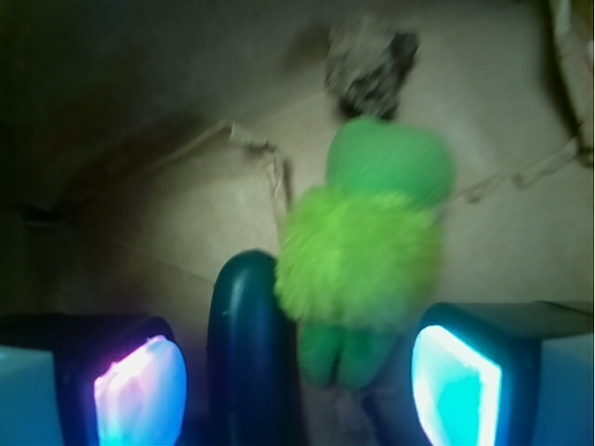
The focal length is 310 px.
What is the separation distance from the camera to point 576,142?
0.099 m

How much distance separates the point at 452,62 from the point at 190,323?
0.143 meters

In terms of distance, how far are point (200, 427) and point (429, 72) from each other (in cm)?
15.5

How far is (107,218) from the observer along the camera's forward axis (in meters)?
0.126

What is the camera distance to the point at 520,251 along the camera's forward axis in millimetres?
98

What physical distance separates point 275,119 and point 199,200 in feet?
0.146

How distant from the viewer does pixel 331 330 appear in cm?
7.9

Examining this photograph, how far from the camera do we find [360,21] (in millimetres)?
95

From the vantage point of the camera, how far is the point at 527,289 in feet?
0.314

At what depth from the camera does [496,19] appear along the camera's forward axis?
0.375 ft

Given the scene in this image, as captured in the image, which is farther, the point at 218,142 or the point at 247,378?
the point at 218,142

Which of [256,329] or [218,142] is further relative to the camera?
[218,142]

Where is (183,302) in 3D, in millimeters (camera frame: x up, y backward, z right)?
(-28, -116, -38)

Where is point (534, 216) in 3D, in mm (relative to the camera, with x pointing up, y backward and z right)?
(4, -99, 86)

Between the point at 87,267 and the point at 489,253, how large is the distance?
0.501ft

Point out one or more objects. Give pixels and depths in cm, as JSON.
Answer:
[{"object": "plastic pickle", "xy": [249, 353], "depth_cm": 8.7}, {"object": "fuzzy yellow-green plush toy", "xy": [367, 255], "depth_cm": 7.2}]

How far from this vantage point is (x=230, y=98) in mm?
124
